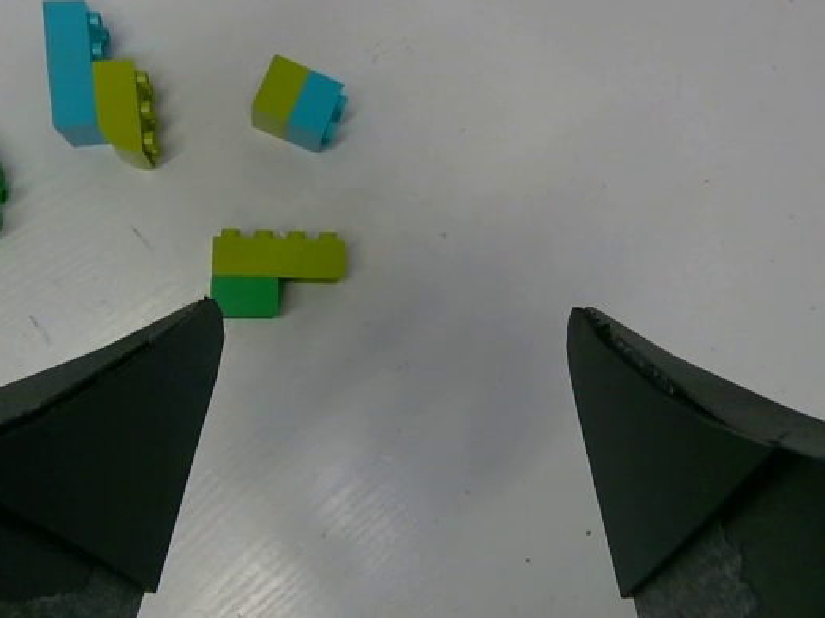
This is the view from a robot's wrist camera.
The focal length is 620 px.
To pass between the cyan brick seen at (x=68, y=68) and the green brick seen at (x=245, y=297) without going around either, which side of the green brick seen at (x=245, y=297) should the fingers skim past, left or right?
left

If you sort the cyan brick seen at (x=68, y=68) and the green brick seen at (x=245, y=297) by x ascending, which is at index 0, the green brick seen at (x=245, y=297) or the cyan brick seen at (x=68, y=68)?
the cyan brick

